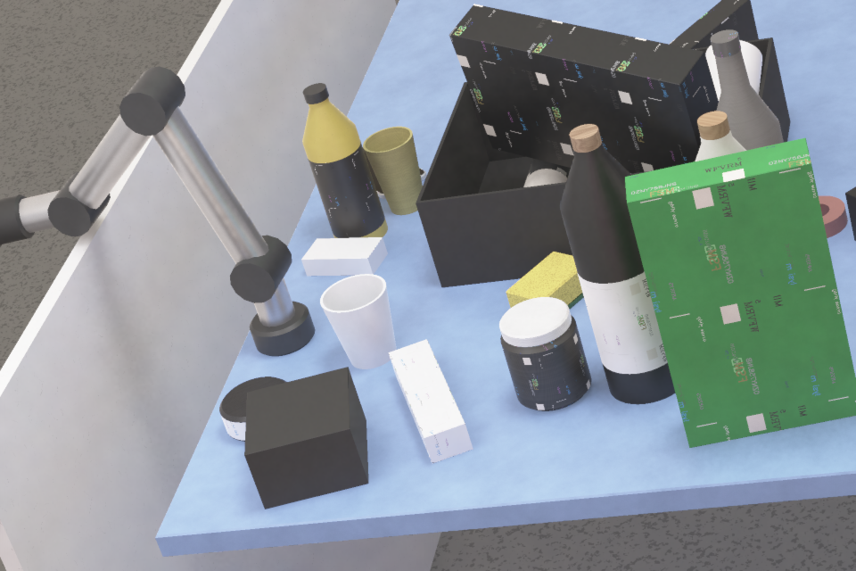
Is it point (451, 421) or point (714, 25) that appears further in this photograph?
point (714, 25)

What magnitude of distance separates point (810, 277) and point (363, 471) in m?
0.528

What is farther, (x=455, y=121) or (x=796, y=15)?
(x=796, y=15)

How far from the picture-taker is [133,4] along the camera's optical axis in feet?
21.122

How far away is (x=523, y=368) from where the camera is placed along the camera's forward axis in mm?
2446

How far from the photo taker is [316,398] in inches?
97.63

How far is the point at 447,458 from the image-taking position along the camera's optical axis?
2.449 m

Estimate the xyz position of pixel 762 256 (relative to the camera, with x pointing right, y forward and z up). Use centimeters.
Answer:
(32.6, 222.8, 2.8)

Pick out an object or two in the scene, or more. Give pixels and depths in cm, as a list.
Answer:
- box (431, 401): 248.6 cm

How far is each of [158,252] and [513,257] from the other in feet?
1.697

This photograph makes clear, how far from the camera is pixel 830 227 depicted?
261.6 centimetres

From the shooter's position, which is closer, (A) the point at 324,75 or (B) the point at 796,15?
(B) the point at 796,15

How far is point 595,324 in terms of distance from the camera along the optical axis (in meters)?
2.413

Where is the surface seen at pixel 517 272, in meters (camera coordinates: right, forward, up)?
(0.107, 2.723, 0.015)

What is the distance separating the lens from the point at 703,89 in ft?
8.445

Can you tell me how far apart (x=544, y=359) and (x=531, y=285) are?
0.216 meters

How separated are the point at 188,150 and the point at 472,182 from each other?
445 millimetres

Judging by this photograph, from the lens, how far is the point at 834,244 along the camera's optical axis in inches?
102.67
